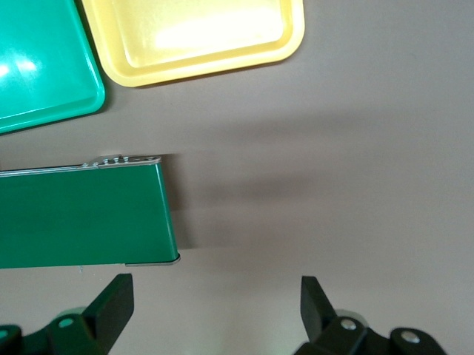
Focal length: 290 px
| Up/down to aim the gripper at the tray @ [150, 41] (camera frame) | Up. |
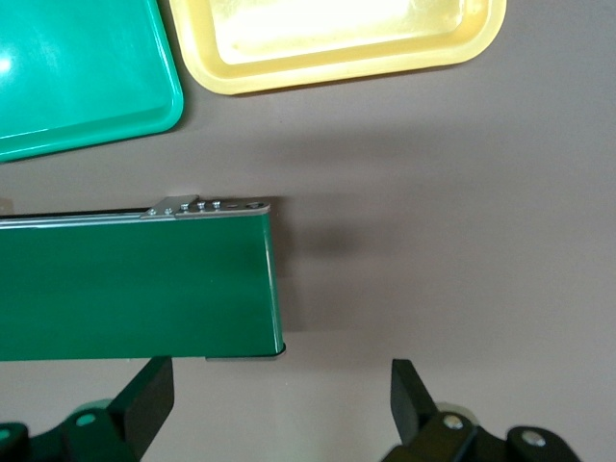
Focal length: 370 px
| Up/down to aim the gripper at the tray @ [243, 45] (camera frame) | Up. |
